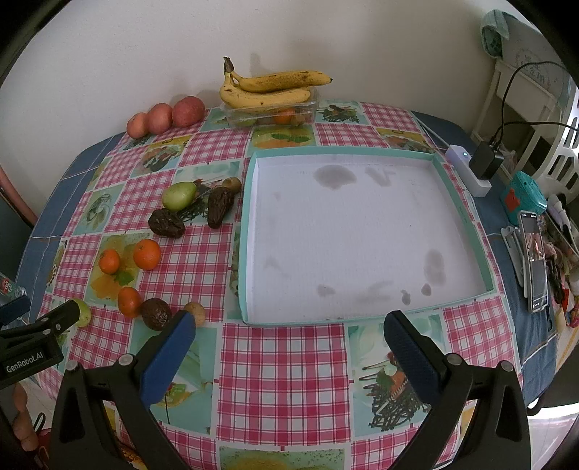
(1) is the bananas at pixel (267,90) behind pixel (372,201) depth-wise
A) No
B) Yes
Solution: B) Yes
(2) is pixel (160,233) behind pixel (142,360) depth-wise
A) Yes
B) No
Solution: A) Yes
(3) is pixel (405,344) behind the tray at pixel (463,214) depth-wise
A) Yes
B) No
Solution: B) No
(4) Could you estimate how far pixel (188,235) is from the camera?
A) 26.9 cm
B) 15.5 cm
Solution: A) 26.9 cm
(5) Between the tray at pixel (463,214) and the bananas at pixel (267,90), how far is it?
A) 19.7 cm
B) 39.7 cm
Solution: B) 39.7 cm
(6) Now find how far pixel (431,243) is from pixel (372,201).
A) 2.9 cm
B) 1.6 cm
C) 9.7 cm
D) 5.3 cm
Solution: C) 9.7 cm
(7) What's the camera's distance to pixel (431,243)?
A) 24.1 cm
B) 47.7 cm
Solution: A) 24.1 cm
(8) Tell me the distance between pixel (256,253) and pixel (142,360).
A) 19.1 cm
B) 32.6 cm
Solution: A) 19.1 cm
